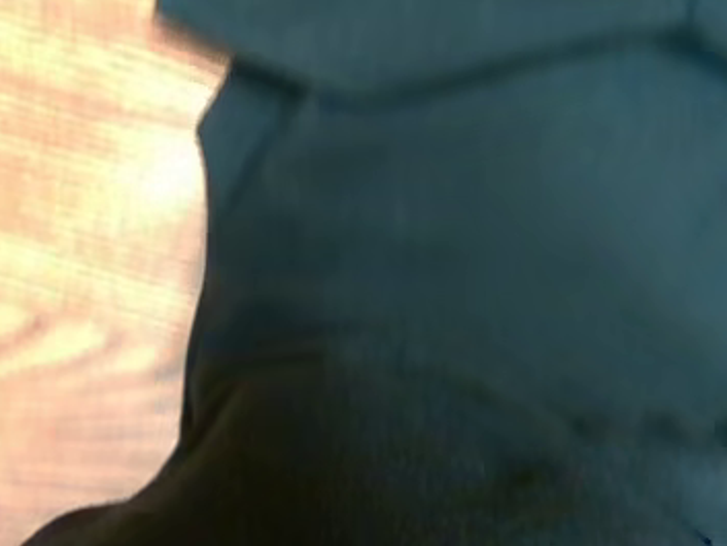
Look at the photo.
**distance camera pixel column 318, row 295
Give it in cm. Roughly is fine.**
The camera is 25cm from pixel column 318, row 295.

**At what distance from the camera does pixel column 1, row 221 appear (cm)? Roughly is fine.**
26cm, roughly.

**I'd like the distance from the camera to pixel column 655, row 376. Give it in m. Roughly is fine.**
That's 0.26m.

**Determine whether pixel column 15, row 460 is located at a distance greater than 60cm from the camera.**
No.

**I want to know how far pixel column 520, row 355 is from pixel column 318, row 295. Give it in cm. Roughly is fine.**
Around 8cm.

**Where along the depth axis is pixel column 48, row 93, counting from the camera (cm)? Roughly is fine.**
I'd say 26cm.

